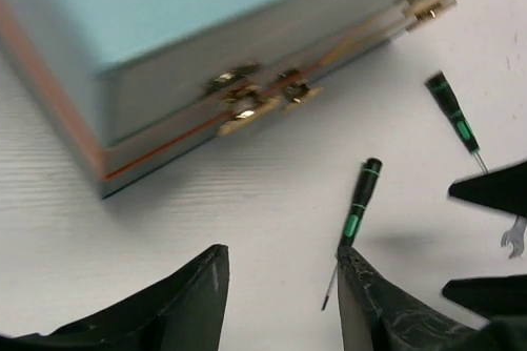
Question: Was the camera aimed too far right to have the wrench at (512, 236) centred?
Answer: no

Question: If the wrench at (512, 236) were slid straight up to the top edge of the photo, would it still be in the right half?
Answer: yes

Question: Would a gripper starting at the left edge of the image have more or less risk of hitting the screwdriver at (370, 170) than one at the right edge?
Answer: less

